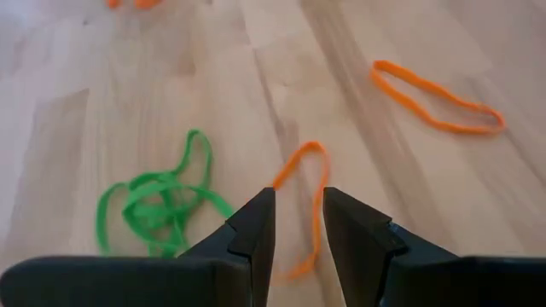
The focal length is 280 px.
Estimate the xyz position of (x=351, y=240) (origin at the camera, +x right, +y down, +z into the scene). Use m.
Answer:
(0.021, 0.024, 0.078)

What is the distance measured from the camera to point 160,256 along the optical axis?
149 millimetres

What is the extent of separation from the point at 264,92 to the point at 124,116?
0.109 meters

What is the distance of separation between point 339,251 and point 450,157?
0.098m

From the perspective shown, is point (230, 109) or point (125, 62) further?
point (125, 62)

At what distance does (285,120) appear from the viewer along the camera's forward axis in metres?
0.177

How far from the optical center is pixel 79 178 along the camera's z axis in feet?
0.618

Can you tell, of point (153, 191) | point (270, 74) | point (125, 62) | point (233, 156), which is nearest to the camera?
point (153, 191)

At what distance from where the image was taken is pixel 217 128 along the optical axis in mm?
184

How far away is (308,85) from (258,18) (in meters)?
0.085

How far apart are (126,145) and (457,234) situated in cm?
20.6

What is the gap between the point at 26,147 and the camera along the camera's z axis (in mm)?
212

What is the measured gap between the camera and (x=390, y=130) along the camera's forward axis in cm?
16.0

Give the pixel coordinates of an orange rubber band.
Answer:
(304, 198)

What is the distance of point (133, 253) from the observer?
15.7 cm

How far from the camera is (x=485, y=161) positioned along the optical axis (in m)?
0.142

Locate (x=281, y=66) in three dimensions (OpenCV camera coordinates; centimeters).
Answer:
(0.5, -6.4, 19.7)

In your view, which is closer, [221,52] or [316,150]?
[316,150]
